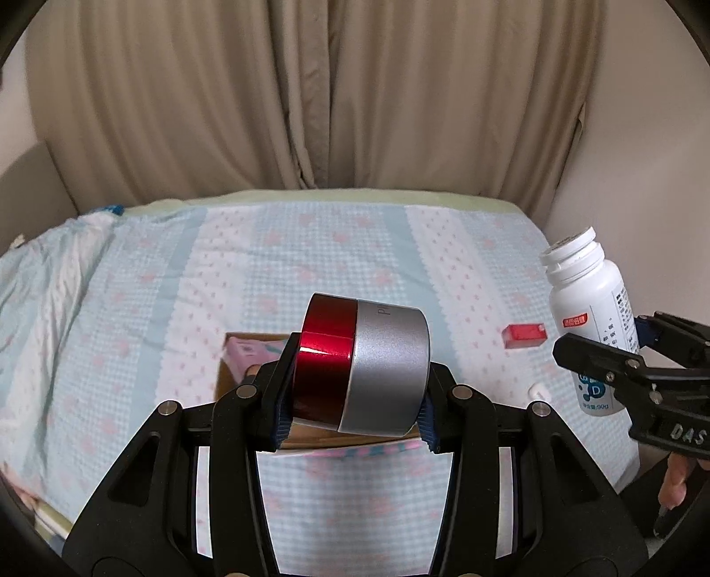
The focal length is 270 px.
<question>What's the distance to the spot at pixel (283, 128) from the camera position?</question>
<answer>around 69.2 centimeters</answer>
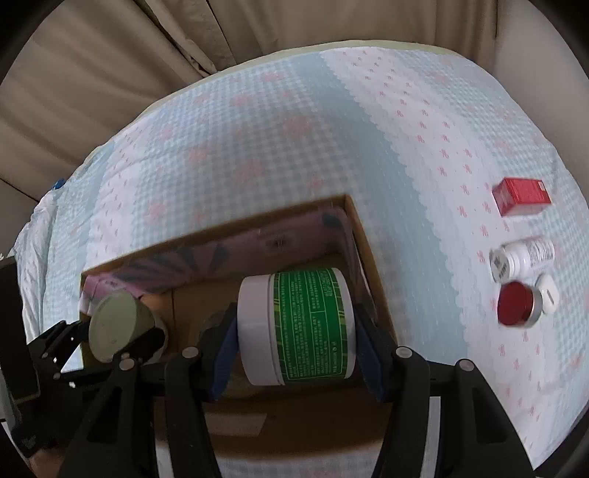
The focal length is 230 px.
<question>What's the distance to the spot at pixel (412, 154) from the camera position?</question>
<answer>around 24.3 centimeters</answer>
